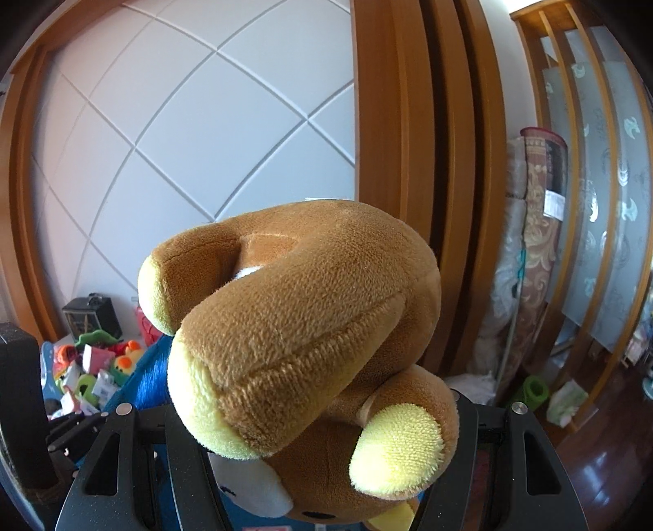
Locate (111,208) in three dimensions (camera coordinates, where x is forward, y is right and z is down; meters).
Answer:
(0.657, -0.775, -0.259)

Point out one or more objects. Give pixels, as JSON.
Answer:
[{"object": "brown plush bear", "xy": [301, 327]}]

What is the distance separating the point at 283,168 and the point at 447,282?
599mm

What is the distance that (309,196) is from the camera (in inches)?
28.57

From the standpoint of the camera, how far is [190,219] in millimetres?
716

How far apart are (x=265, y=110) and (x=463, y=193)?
62.6 centimetres

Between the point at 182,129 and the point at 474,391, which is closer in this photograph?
the point at 182,129

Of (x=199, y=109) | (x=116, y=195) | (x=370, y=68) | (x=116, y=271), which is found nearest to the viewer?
(x=370, y=68)

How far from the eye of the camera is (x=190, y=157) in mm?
643

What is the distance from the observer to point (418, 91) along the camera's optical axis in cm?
48.7

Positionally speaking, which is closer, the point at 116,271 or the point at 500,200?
the point at 500,200

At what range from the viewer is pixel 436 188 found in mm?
619

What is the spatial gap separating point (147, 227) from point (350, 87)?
0.809m

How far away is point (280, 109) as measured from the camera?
2.032 feet

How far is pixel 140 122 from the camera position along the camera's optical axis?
56.4 cm

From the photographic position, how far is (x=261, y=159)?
673 millimetres

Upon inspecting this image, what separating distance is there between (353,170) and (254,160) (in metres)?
0.299

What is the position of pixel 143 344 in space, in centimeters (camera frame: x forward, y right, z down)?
(68.1, -60.8, 22.2)
